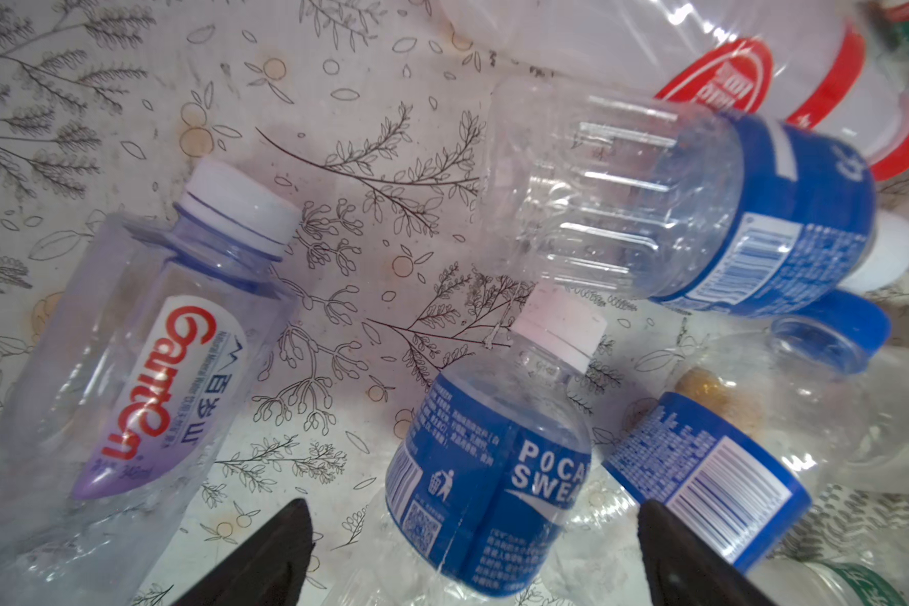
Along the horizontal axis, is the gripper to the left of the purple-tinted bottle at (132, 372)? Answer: no
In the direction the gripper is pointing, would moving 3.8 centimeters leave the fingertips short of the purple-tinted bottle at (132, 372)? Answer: no
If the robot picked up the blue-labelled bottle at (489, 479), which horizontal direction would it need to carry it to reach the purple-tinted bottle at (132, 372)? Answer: left
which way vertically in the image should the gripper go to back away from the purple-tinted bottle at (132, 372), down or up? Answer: down
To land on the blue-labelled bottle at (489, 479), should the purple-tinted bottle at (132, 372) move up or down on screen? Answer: down
